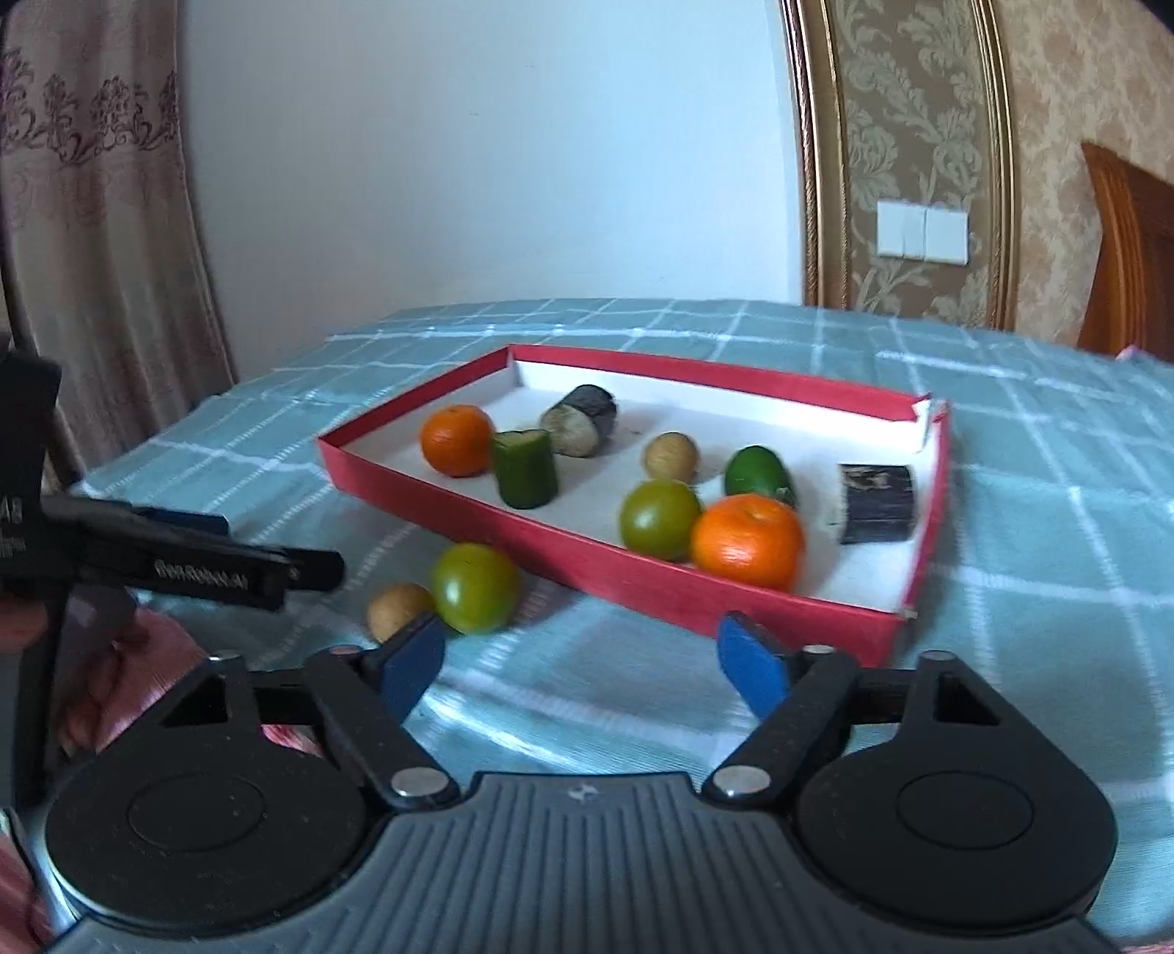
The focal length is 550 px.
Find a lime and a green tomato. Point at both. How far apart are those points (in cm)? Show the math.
Lime: pixel (758, 474), depth ≈ 23.3 cm
Green tomato: pixel (659, 516), depth ≈ 21.5 cm
Difference across the image ≈ 5.0 cm
Depth difference = 23.3 - 21.5 = 1.8 cm
Total distance = √(difference across the image² + depth difference²) = √(5.0² + 1.8²) = 5.3 cm
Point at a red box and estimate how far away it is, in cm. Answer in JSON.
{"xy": [588, 569], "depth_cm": 20.4}
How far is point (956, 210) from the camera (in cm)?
66.0
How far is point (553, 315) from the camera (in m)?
0.653
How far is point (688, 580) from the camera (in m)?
0.175
